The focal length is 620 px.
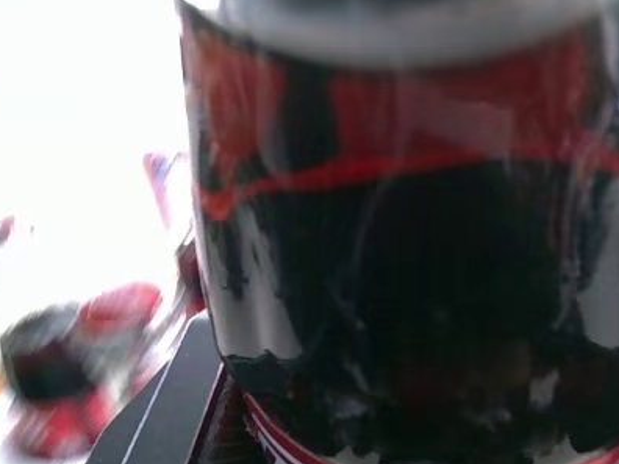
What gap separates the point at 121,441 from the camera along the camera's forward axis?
0.205ft

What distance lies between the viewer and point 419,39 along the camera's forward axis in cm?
5.1

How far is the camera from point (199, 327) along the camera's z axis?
0.253 ft

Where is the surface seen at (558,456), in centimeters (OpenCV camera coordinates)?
(2.2, 2.0, 5.2)

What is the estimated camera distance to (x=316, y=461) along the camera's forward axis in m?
0.058

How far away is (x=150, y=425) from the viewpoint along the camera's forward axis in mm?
64

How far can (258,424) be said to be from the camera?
0.063m

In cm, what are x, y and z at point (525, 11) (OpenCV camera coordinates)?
(1.8, -1.8, 4.9)

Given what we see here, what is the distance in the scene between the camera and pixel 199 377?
0.069m

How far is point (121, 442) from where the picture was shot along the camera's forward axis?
2.46 inches

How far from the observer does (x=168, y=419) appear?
0.211ft
